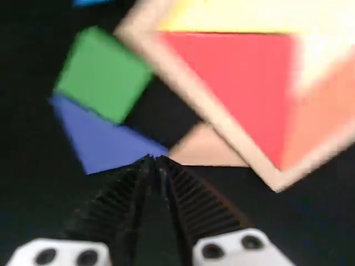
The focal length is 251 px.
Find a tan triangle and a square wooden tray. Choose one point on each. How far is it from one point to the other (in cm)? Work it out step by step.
Tan triangle: at (205, 150), depth ≈ 14.1 cm
Square wooden tray: at (183, 81), depth ≈ 12.6 cm
Offset across the image ≈ 3.9 cm
Depth offset = 14.1 - 12.6 = 1.5 cm
Distance = √(offset across the image² + depth offset²) = √(3.9² + 1.5²) = 4.2 cm
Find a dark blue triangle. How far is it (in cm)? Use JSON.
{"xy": [105, 141], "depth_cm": 13.6}
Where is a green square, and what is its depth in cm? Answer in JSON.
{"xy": [102, 74], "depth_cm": 12.3}
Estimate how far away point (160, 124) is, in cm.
14.0
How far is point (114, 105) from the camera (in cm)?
12.8
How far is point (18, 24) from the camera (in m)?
0.122
